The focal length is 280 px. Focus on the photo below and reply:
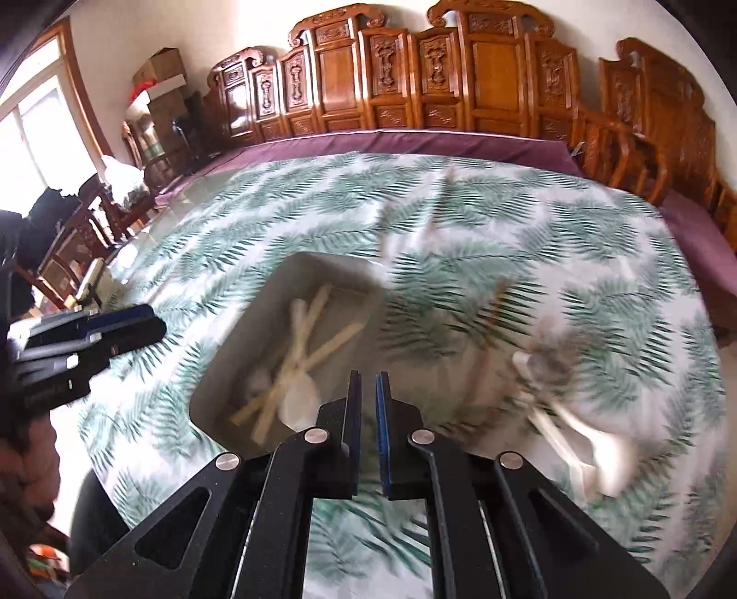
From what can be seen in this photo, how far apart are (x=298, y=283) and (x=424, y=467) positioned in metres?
0.276

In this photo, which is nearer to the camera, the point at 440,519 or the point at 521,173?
the point at 440,519

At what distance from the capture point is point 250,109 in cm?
123.7

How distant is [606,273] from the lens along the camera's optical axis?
26.9 centimetres

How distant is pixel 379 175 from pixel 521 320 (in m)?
0.383

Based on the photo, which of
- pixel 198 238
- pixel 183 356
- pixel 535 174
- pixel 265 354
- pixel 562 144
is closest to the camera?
pixel 265 354

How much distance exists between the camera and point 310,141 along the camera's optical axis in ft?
3.651

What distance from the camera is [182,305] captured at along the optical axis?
0.372 meters

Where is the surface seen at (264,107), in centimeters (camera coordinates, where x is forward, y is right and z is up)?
(120.3, -57.1, 113.1)

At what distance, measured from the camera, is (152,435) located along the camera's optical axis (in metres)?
0.241

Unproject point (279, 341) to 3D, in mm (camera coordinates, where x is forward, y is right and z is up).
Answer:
(289, -92, -32)

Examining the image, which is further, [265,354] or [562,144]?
[562,144]

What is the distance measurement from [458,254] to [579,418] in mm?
232

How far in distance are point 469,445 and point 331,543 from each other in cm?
13.6

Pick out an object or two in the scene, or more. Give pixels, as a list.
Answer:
- window [28,138]
- white spoon [615,462]

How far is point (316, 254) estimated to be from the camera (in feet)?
0.975

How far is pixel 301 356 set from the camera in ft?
0.886

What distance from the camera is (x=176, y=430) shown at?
0.243m
